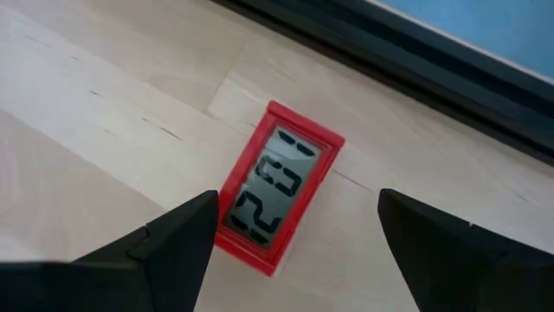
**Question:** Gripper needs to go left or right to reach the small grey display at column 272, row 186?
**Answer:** left

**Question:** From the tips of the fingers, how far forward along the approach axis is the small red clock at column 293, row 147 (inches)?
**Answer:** approximately 0.6 in

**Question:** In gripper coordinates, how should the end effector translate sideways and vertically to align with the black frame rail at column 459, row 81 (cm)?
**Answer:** right 6.7 cm, up 4.4 cm

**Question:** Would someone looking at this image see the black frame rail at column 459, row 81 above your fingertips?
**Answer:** yes

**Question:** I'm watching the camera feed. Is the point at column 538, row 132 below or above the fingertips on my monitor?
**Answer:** above

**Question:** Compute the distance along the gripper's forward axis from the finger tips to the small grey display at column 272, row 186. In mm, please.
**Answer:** approximately 8 mm

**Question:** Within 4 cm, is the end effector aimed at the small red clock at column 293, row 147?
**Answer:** yes

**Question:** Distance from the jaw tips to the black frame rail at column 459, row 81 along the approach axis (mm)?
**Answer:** approximately 26 mm

